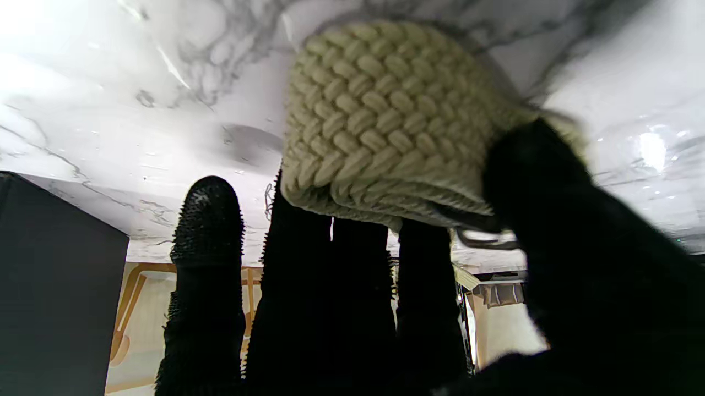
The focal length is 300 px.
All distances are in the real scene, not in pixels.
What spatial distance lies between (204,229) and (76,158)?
0.232 feet

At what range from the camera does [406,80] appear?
6.5 centimetres

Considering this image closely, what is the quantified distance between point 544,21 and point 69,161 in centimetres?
16.8

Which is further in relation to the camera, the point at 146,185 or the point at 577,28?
the point at 146,185

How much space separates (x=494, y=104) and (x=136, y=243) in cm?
32.0

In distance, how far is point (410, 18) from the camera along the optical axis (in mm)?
64

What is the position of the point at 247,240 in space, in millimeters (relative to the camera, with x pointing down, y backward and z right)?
(38, -294, -95)

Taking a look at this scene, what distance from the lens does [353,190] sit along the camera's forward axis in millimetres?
75

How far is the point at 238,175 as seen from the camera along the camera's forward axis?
142 mm

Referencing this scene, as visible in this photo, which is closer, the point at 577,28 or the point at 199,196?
the point at 577,28

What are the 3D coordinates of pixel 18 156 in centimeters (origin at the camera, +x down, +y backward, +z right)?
(-1.8, -11.4, -12.7)

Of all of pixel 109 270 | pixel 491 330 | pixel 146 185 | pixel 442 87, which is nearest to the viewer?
pixel 442 87

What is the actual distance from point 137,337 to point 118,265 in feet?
1.133

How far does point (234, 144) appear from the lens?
0.374 ft

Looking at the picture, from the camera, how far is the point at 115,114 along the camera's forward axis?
0.093 meters

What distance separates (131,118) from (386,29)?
8.3cm

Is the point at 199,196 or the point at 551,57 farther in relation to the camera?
the point at 199,196

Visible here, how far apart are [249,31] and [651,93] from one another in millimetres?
120

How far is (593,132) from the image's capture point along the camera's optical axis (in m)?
0.115

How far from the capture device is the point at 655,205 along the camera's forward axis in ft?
0.745

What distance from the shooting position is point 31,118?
0.302 feet

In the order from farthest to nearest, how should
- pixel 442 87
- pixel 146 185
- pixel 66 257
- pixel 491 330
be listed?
1. pixel 491 330
2. pixel 66 257
3. pixel 146 185
4. pixel 442 87

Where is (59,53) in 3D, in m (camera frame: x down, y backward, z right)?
(-0.035, -0.069, -0.067)
